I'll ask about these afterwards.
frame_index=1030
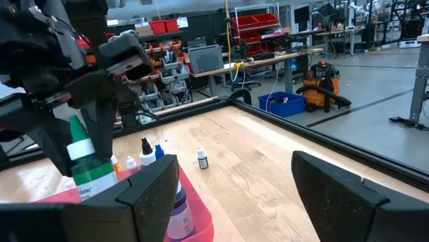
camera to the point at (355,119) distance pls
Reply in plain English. That's 2.29 m.
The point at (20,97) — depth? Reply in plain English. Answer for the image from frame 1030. Depth: 0.19 m.
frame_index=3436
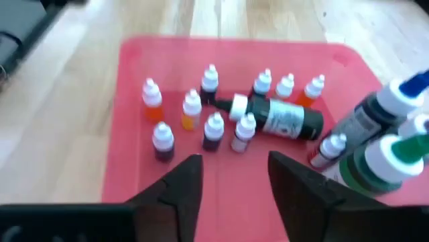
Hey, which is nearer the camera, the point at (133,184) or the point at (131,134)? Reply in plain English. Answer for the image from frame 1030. The point at (133,184) is the nearer one.
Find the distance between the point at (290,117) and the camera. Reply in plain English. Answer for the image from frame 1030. It's roughly 2.62 m from the lens.
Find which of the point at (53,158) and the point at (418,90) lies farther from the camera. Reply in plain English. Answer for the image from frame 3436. Farther: the point at (53,158)
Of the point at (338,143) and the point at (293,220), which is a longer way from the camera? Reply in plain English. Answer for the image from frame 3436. My answer is the point at (338,143).
